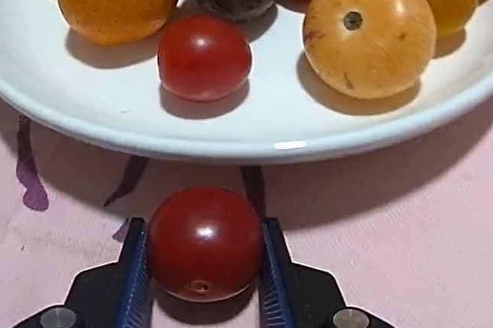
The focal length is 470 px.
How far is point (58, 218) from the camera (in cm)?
14.9
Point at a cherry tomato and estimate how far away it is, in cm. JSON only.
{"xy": [205, 245], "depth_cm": 10.5}
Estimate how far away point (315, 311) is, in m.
0.085
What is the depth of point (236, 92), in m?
0.161
